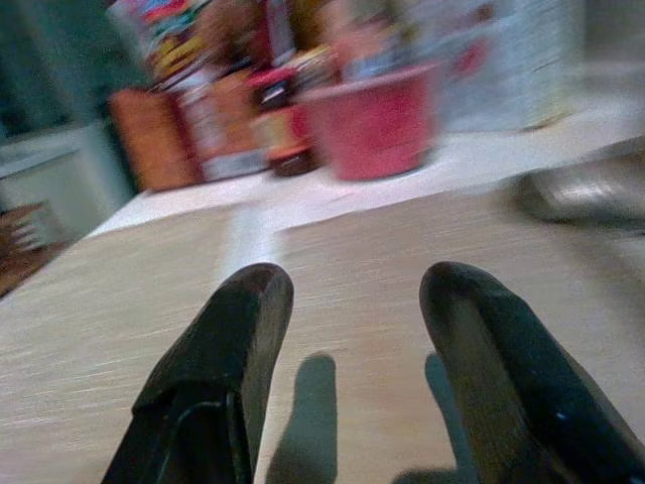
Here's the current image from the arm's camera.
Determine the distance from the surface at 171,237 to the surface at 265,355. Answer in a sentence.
The distance separating the surface at 171,237 and the surface at 265,355 is roughly 0.280 metres.

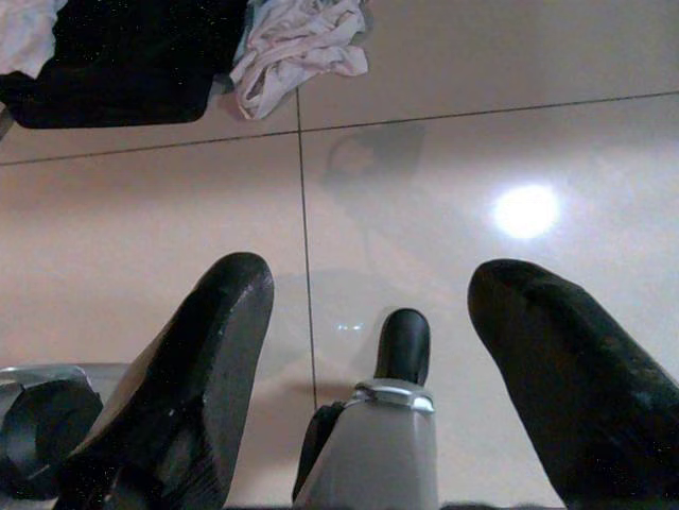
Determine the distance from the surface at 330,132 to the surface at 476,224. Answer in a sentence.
The distance separating the surface at 330,132 and the surface at 476,224 is roughly 0.262 metres.

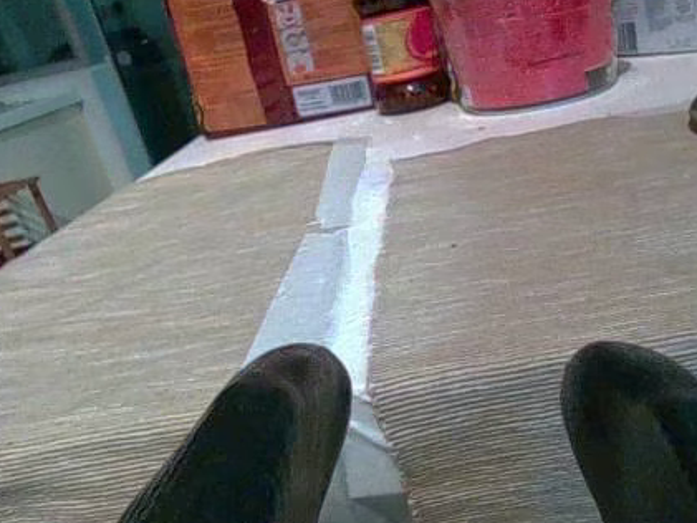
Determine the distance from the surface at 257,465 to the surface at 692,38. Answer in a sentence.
The distance separating the surface at 257,465 and the surface at 692,38 is roughly 0.494 metres.

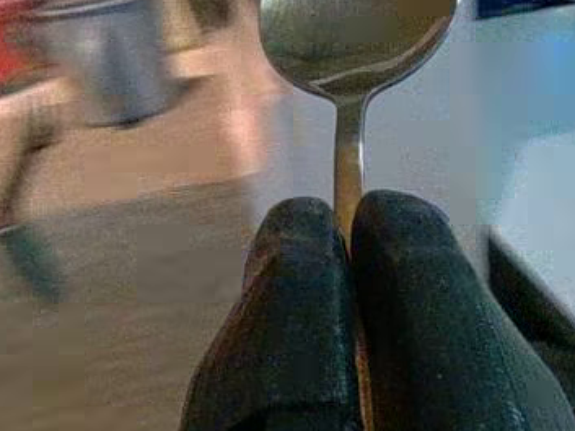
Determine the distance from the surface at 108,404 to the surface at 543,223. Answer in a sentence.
The distance separating the surface at 108,404 and the surface at 543,223 is roughly 0.296 metres.

